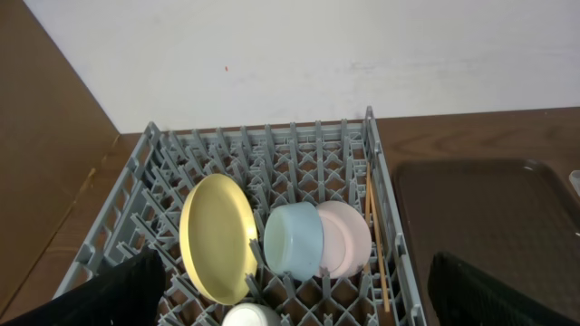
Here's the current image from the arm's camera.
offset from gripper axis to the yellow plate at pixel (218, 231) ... left 0.111 m, down 0.215 m
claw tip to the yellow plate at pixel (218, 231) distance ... 0.372 m
